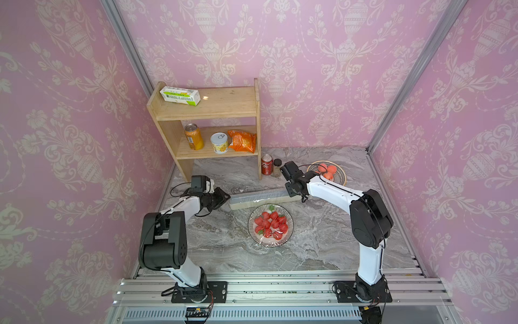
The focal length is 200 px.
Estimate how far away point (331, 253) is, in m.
0.846
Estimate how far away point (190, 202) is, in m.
0.629
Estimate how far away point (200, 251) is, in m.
0.856
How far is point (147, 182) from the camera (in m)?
0.955
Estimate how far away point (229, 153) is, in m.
0.922
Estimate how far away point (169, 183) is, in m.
1.139
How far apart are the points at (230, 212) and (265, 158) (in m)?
0.320
